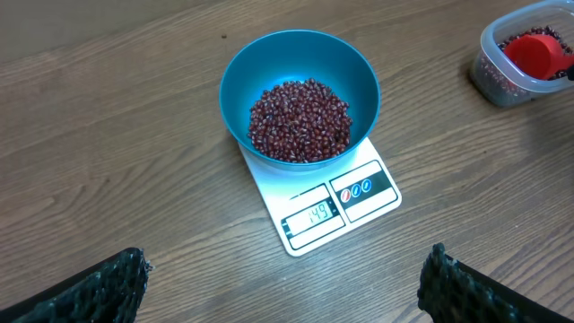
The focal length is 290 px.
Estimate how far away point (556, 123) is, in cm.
40.6
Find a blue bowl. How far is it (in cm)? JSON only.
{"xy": [293, 55], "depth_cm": 35.7}
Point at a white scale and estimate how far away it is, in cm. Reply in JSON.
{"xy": [324, 201], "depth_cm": 34.4}
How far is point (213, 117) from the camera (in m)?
0.412
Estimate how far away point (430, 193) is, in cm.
36.7
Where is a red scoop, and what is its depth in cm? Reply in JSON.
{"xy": [534, 52], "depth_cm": 36.4}
